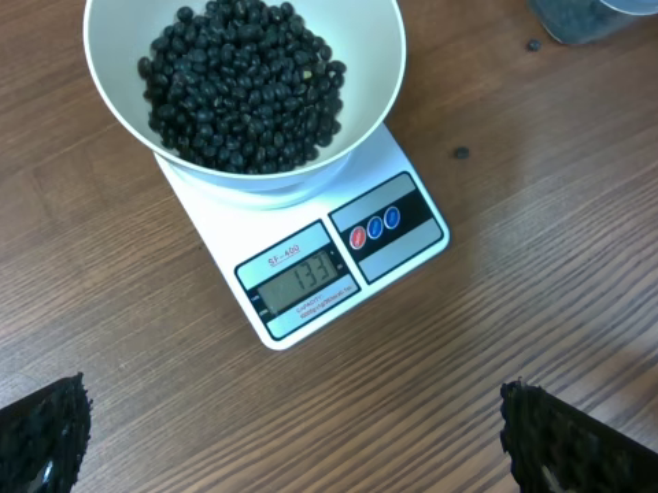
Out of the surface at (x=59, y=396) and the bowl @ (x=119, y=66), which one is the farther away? The bowl @ (x=119, y=66).
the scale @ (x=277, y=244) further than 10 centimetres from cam Yes.
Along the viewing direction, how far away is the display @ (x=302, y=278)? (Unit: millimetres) 294 millimetres.
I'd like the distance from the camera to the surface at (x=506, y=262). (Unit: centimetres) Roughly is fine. 34 centimetres.
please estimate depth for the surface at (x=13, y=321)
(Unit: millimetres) 272 millimetres.
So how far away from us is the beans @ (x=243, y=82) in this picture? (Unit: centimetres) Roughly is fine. 27 centimetres.
